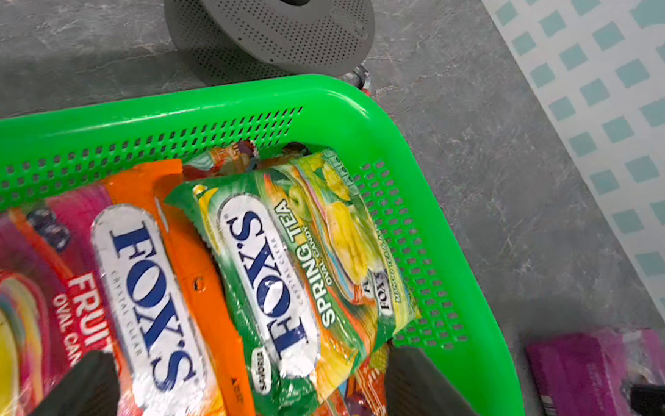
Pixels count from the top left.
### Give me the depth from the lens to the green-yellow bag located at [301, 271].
24.9 cm.

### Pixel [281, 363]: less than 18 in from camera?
Yes.

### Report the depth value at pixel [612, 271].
61.4 cm.

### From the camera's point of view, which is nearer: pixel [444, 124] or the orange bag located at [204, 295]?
The orange bag located at [204, 295].

